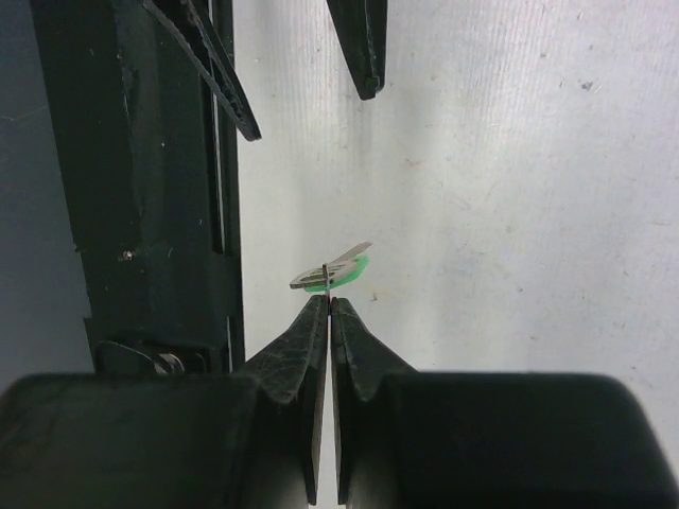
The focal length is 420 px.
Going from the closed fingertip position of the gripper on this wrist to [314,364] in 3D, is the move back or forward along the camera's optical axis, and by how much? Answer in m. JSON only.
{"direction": "back", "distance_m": 0.059}

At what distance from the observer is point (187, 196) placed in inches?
12.65

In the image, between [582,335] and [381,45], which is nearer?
[381,45]

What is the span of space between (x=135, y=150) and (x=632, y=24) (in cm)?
33.2

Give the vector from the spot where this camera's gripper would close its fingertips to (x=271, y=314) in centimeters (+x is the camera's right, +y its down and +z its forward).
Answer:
(-5.0, 3.1, 18.8)

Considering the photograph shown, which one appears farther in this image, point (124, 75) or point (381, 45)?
point (124, 75)

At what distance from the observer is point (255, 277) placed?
32.9 centimetres

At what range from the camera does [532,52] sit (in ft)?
0.789

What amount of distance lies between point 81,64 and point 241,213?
0.528 feet

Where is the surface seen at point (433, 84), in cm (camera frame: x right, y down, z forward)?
(6.0, -10.5, 25.8)

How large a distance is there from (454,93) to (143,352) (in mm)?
330

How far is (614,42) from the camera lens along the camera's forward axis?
23.0cm

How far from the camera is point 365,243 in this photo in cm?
29.5

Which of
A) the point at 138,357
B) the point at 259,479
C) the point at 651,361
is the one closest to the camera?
the point at 259,479

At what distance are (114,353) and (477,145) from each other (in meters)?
0.357

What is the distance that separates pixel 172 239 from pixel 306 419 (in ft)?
0.972

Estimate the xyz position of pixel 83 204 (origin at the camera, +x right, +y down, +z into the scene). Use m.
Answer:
(-0.211, -0.041, 0.344)

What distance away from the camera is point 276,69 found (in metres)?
0.276

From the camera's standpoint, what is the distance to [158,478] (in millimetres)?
28

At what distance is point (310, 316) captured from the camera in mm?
119

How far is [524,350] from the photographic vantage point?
29.8 centimetres

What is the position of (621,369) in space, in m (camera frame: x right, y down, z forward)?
(0.197, 0.081, 0.286)

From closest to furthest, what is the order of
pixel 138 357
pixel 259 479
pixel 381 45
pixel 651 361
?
1. pixel 259 479
2. pixel 381 45
3. pixel 651 361
4. pixel 138 357

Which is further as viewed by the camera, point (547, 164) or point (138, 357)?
point (138, 357)

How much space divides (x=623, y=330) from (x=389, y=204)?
17.8 cm

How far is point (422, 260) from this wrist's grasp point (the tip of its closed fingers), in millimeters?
159

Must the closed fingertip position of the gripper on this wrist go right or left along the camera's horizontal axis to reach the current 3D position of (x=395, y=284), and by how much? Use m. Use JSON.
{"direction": "right", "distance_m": 0.045}
